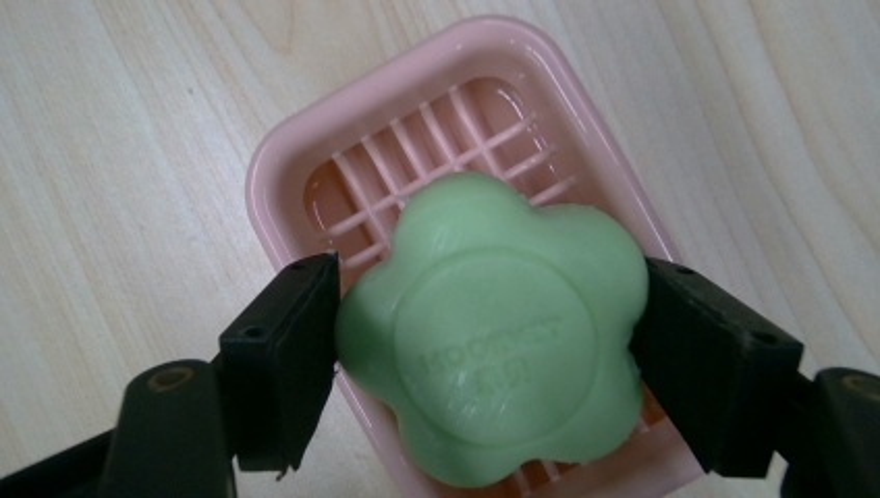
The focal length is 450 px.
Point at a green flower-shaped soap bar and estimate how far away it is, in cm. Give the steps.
Pixel: (495, 347)
Endpoints: (337, 321), (629, 340)
Size in the image = √((629 − 337)² + (340 − 321)²) = 293 px
Real size ≈ 5.0 cm
Distance = focal length × real size ÷ size in the image = 450 × 5.0 ÷ 293 = 7.7 cm
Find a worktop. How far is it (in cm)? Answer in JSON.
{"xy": [125, 133], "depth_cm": 14.0}
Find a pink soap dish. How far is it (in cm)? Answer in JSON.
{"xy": [301, 156], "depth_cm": 10.7}
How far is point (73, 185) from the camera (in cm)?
14.1
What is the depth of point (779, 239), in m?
0.134
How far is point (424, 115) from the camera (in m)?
0.117
